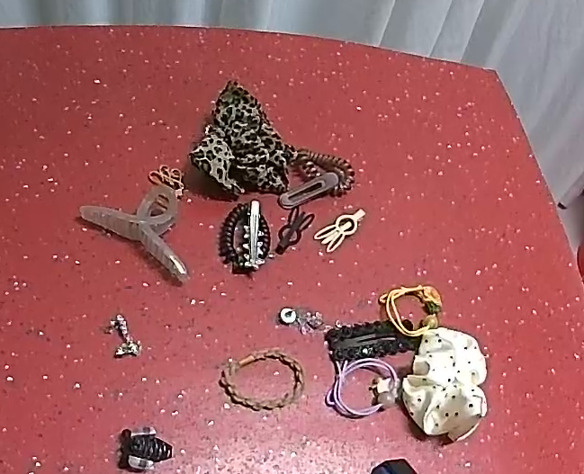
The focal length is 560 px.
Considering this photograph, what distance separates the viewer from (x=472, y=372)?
425 millimetres

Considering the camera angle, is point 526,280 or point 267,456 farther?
point 526,280

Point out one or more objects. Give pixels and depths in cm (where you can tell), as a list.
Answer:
- small black clip (145, 450): 33.4 cm
- leopard scrunchie (238, 142): 48.4 cm
- white dotted scrunchie (446, 382): 40.0 cm
- tiny earring (122, 337): 39.5 cm
- braided brown bracelet (262, 382)

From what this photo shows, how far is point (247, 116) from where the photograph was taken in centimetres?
50.7

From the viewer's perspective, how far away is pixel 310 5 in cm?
83.5

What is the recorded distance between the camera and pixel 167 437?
362mm

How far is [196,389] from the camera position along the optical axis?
0.387 m

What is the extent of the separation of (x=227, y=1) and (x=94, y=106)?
389 mm

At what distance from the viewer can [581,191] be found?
1349mm

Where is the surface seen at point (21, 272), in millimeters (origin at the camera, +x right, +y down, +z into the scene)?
(-214, 26, 405)

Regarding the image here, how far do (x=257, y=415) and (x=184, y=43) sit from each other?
0.424 m

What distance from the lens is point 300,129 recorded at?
1.837 feet

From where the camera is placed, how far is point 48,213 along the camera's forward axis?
1.448 feet

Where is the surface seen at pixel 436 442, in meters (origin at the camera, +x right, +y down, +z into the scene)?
(0.121, 0.154, 0.410)

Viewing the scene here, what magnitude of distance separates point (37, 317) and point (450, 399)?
1.043 ft

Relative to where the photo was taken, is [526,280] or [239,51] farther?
[239,51]

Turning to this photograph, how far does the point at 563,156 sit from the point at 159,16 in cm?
89.8

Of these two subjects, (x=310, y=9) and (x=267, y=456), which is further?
(x=310, y=9)
